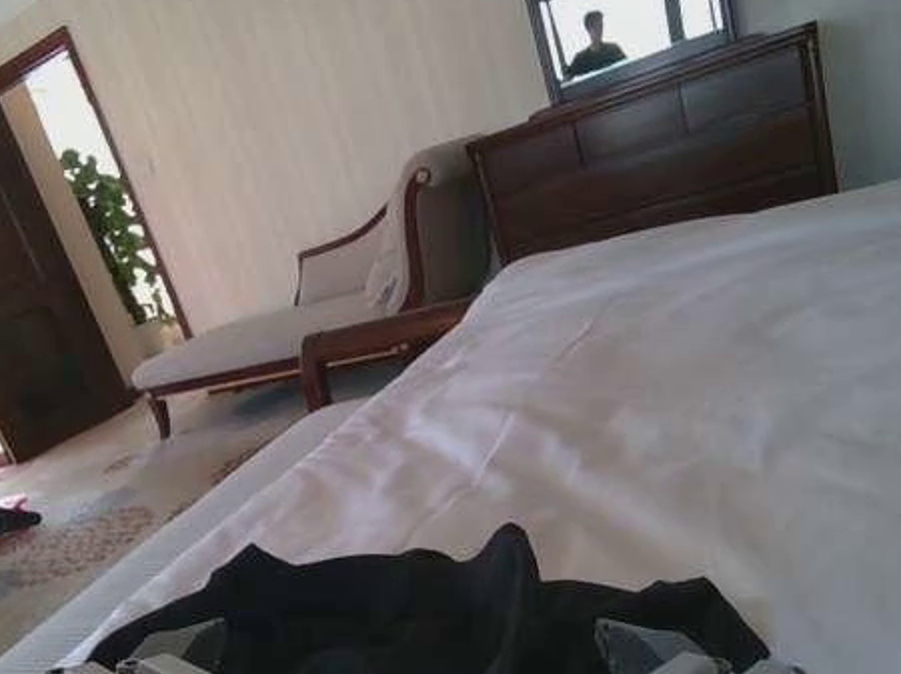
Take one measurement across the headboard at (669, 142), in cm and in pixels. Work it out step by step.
Real span ≈ 111.9 cm
Edge pixels: (483, 185), (825, 107)
Apparent span = √((825 - 483)² + (185 - 107)²) = 351 px
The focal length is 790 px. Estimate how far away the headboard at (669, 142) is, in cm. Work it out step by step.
Distance = focal length · real span / apparent span = 790 · 111.9 / 351 = 251.9 cm
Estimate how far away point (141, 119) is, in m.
4.027
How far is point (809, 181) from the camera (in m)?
2.463
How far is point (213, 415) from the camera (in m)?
4.082
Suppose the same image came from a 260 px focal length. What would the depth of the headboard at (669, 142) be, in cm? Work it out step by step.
Distance = focal length · real span / apparent span = 260 · 111.9 / 351 = 82.9 cm
